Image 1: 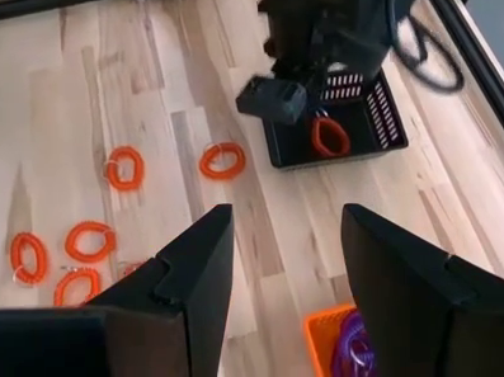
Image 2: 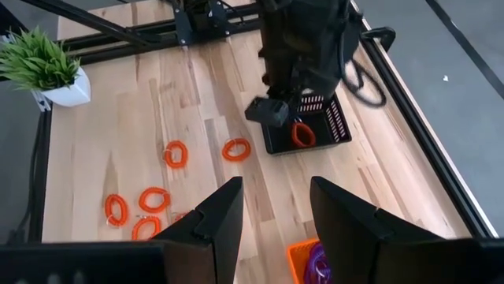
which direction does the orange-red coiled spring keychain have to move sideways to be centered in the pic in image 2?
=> right
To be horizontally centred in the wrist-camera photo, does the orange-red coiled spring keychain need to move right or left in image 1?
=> right
